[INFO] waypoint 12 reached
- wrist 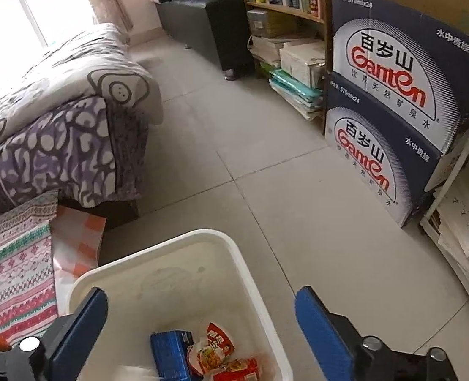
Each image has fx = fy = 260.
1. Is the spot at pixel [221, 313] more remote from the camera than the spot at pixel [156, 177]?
no
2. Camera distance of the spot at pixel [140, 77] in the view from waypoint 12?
The spot at pixel [140, 77] in the view from waypoint 12 sits about 552mm away.
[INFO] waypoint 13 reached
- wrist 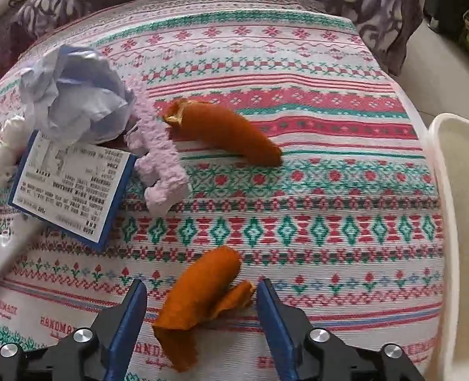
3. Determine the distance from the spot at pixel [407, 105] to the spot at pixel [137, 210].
Around 218mm, point to point.
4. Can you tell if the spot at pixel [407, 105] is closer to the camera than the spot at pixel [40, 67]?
no
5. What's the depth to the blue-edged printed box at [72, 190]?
It's 131mm away.
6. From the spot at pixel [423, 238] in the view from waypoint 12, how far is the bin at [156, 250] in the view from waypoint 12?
roughly 615mm
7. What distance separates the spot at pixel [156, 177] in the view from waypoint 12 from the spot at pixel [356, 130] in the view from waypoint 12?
Just about 576mm.
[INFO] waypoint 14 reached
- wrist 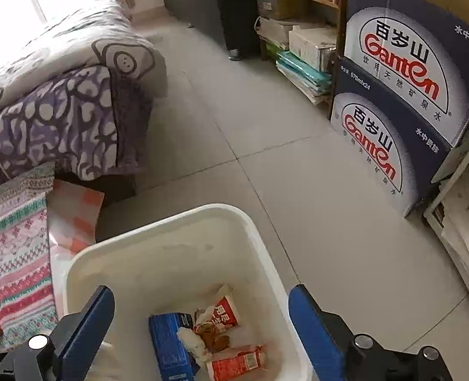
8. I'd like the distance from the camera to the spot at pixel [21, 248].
The spot at pixel [21, 248] sits about 267mm away.
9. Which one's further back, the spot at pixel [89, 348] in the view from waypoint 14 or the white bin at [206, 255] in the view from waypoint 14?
The white bin at [206, 255] in the view from waypoint 14, it's more distant.
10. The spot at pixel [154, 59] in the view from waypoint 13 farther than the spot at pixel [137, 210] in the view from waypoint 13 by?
Close to 61mm.
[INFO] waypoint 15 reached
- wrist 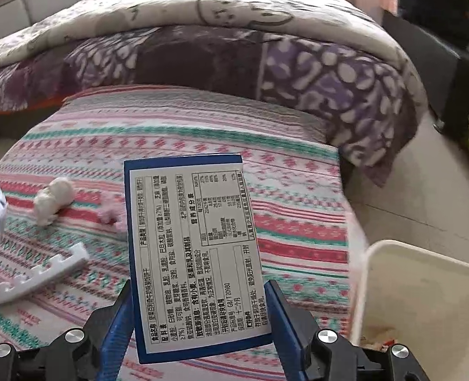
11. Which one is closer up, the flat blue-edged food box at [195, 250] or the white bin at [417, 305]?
the flat blue-edged food box
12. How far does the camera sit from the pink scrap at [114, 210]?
I'd say 255mm.
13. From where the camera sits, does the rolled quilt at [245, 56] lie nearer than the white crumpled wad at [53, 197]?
no
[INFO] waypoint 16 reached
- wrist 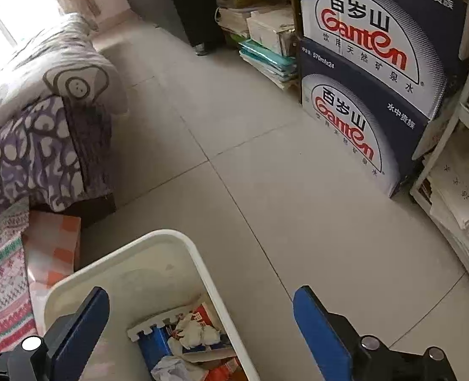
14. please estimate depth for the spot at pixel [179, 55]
Depth: 1076mm.
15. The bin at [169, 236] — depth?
Close to 270mm.
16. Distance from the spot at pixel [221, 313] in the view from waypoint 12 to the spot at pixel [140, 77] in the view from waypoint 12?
Straight line: 546mm.
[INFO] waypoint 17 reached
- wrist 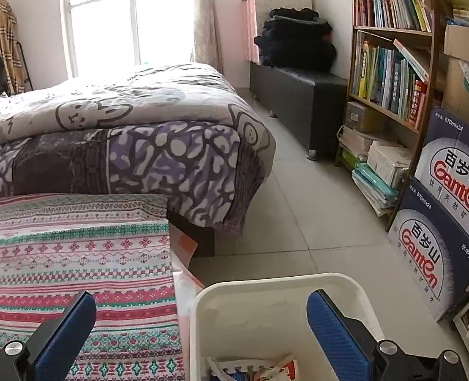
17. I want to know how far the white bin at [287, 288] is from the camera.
Close to 313mm.
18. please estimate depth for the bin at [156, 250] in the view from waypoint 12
Roughly 290mm from the viewpoint.
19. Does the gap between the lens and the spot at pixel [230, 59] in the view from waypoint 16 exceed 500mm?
yes
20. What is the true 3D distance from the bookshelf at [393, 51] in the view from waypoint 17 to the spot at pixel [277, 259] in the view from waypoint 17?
My estimate is 853mm.
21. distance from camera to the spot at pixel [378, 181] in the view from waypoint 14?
It's 611mm away.
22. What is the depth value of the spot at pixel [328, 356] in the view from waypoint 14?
Its depth is about 70mm.
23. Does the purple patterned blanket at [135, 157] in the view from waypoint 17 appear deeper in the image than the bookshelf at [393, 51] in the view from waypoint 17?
no
